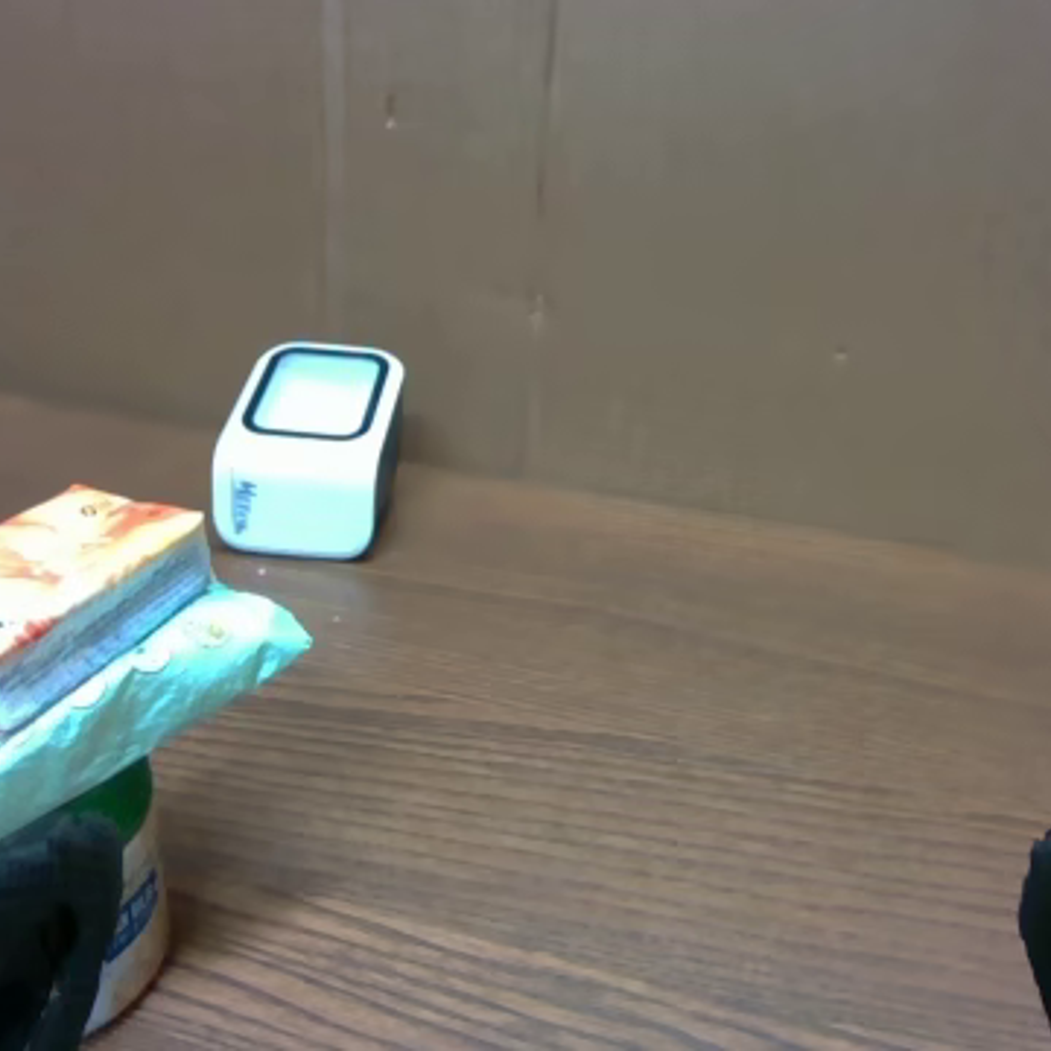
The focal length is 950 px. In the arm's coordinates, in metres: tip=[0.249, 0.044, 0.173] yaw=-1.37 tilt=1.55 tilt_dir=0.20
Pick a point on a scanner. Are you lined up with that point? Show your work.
Scanner: at (313, 448)
Spot straight below the gripper: below the picture
Error right in the picture ≈ -0.132 m
Error up in the picture ≈ 0.403 m
Picture right, in the arm's axes = (cos(yaw), sin(yaw)) = (cos(-1.37), sin(-1.37)) = (0.199, -0.980)
Picture up, in the arm's axes = (-sin(yaw), cos(yaw)) = (0.980, 0.199)
Move = error right · picture right + error up · picture up = -0.132 · (0.199, -0.980) + 0.403 · (0.980, 0.199) = (0.369, 0.210) m
Goal = tip + move = (0.249, 0.044) + (0.369, 0.210) = (0.618, 0.254) m
Length of the move = √(0.369² + 0.210²) = 0.425 m
Lined up (within 0.02 m)? 0.425 ≥ 0.02, so no
